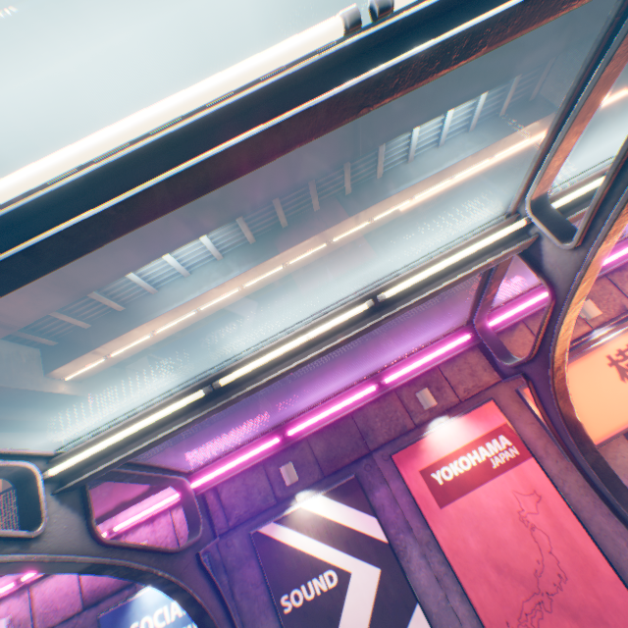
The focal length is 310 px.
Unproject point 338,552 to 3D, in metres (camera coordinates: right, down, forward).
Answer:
(0.50, 5.01, 6.58)

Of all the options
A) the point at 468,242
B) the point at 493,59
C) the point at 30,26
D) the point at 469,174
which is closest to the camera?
the point at 468,242

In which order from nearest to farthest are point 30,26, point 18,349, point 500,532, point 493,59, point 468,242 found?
1. point 468,242
2. point 500,532
3. point 30,26
4. point 493,59
5. point 18,349

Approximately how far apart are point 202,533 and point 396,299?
19.1ft

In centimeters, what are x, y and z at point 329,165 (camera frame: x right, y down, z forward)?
(56, -552, 1166)

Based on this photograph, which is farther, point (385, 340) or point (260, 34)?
point (260, 34)

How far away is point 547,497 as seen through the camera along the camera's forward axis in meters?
6.41

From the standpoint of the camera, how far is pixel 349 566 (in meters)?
6.47

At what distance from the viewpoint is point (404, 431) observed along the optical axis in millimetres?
7285

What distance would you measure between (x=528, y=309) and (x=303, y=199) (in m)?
10.9

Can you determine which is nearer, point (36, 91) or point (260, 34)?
point (36, 91)

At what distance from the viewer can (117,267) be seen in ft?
36.4

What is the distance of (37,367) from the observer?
14.3 metres

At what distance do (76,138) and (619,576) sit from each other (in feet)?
53.0

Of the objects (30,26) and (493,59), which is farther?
(493,59)

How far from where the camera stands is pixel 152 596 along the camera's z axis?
22.2 ft

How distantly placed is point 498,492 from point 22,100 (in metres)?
14.2

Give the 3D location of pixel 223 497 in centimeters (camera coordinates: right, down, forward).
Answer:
(-212, 430, 734)

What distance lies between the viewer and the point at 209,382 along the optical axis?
4203 millimetres

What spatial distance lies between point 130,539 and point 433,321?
8967 mm

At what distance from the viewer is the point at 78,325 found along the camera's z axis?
14547mm

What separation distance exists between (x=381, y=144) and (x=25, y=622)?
665 inches

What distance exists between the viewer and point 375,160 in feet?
48.9
